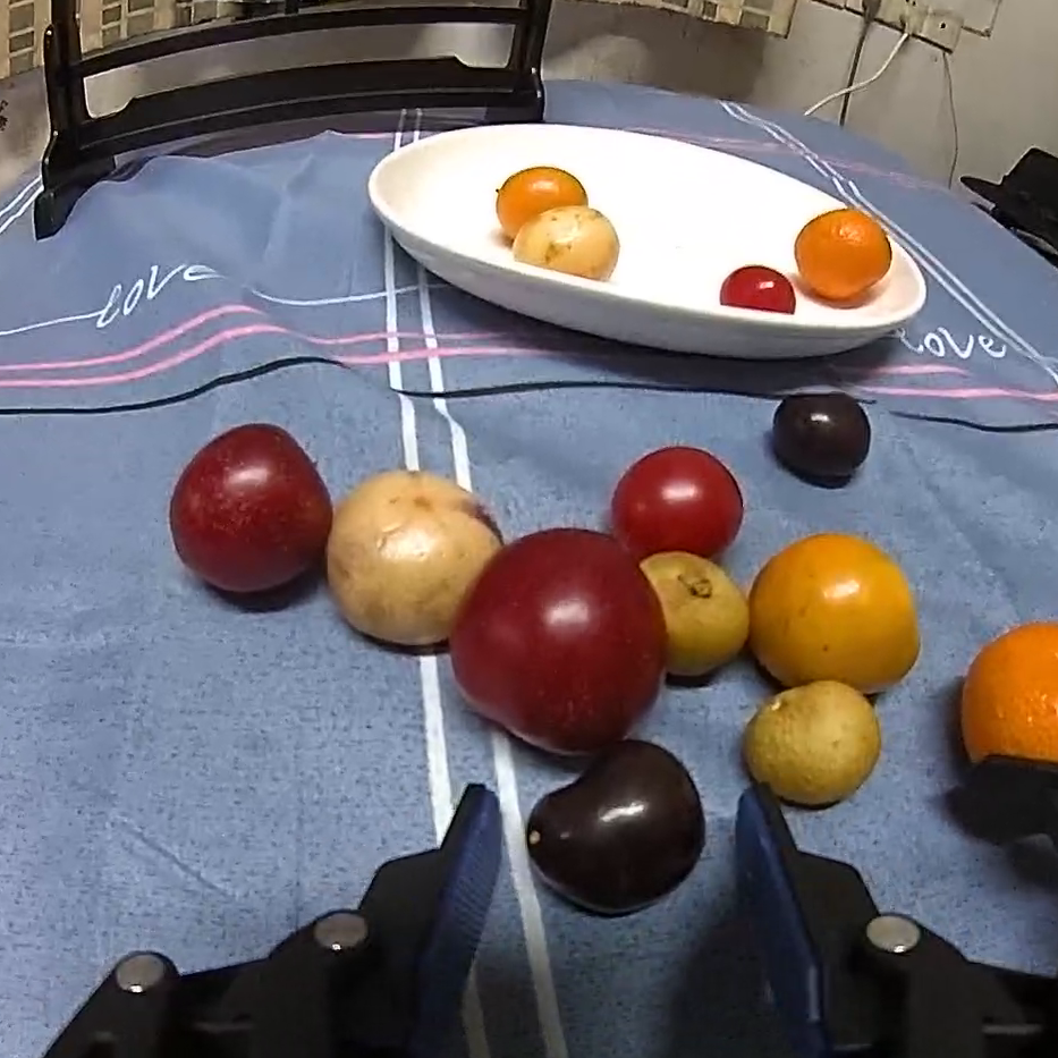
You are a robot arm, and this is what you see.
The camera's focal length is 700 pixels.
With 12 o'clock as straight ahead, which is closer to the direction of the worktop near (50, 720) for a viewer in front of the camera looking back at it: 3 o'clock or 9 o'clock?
3 o'clock
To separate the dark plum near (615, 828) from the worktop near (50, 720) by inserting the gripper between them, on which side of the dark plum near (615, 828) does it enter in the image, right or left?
left
